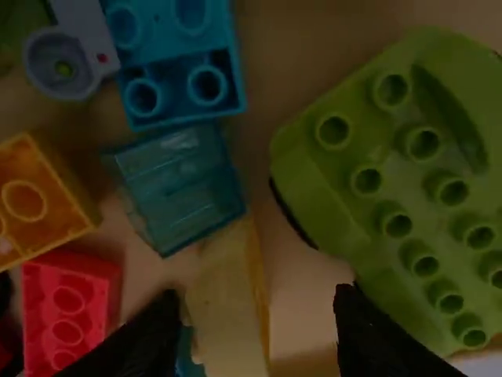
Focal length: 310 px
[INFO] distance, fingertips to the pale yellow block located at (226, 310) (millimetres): 14
